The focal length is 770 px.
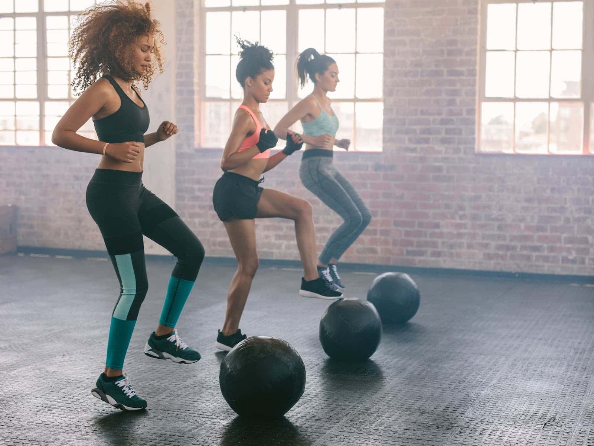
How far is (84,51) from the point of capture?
327 centimetres

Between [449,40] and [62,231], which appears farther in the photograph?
[62,231]

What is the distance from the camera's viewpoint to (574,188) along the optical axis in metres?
7.41

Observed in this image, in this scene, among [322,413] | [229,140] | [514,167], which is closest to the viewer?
[322,413]

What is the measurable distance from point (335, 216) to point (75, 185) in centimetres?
318

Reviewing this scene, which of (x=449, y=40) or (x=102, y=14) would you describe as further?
(x=449, y=40)

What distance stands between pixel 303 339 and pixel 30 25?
6.34 m

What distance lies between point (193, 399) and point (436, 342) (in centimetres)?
181

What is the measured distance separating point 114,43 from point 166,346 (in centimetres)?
140

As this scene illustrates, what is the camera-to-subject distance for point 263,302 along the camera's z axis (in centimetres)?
606

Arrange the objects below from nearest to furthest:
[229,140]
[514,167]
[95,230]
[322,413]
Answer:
[322,413]
[229,140]
[514,167]
[95,230]

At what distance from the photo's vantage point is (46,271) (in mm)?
7810

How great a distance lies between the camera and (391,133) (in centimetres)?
794

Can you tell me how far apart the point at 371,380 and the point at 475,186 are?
14.1 ft

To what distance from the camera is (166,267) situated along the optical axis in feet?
27.2

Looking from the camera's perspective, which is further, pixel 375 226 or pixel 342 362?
pixel 375 226

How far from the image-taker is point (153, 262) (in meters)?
8.72

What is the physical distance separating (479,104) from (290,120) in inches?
116

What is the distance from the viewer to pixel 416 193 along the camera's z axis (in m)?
7.88

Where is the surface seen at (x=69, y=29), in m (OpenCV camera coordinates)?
(-2.69, -2.29, 9.14)

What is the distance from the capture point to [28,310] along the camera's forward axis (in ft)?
18.6

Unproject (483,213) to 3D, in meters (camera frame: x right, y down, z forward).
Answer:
(1.86, -0.09, 7.68)

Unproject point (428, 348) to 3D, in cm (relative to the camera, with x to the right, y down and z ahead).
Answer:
(77, 74, 451)
